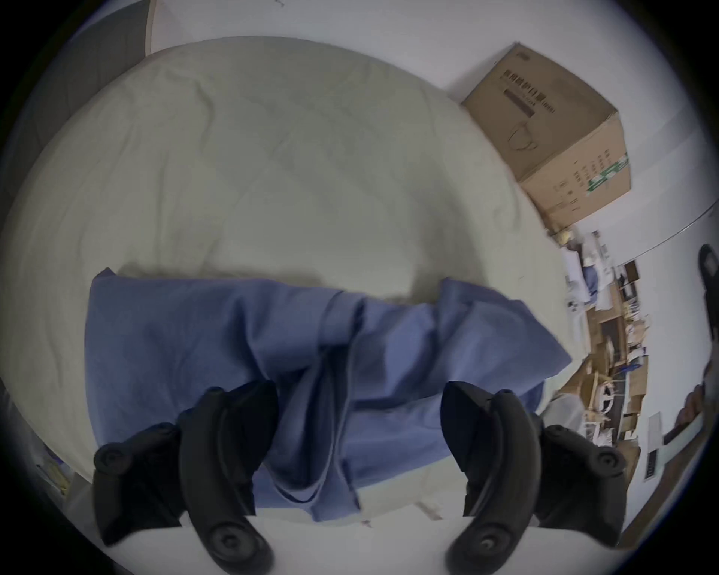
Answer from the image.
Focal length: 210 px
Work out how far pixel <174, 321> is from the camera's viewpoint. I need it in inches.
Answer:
I'd estimate 3.9 inches.
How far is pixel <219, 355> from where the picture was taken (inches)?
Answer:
Maybe 4.3 inches.
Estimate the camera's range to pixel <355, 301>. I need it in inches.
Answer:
Pixel <355, 301> sits about 5.3 inches away.
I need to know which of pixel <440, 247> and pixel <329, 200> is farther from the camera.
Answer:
Pixel <440, 247> is farther.
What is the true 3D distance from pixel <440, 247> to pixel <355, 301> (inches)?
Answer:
Just about 5.4 inches.
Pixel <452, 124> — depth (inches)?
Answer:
About 16.5 inches.
